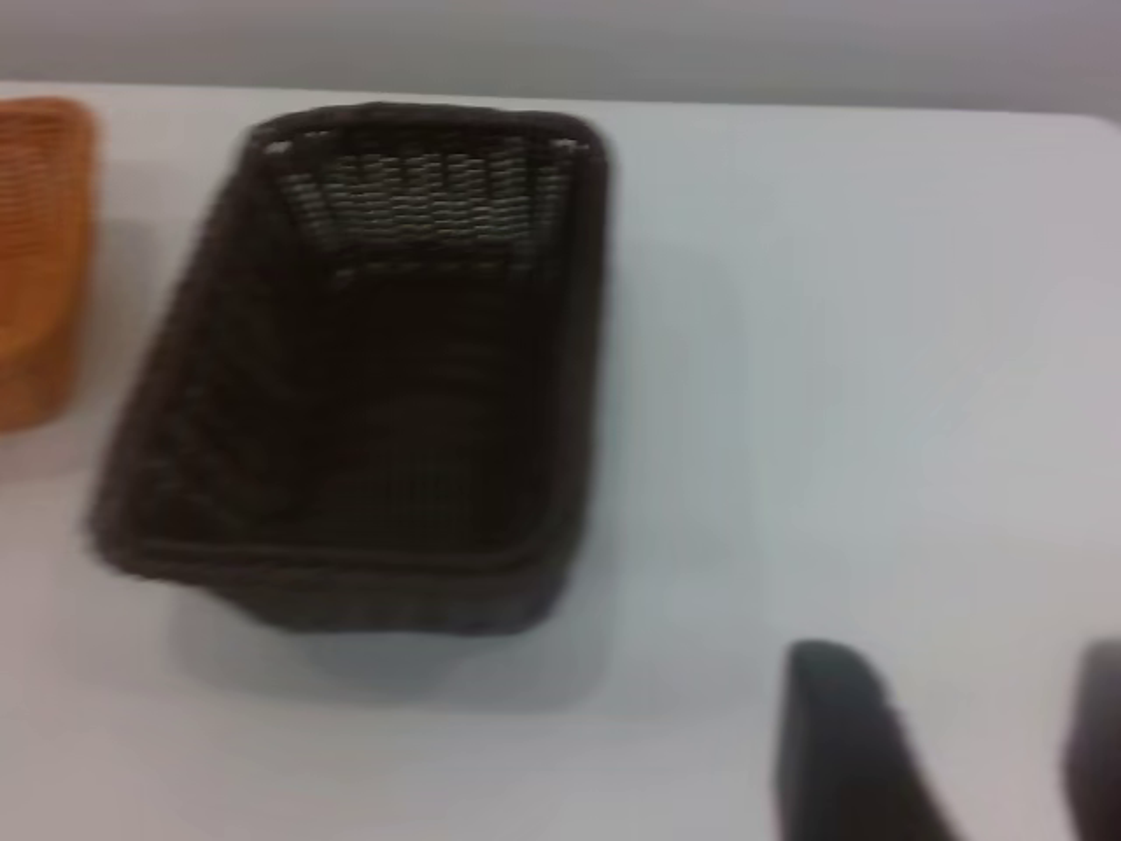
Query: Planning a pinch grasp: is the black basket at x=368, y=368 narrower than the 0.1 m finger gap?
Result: No
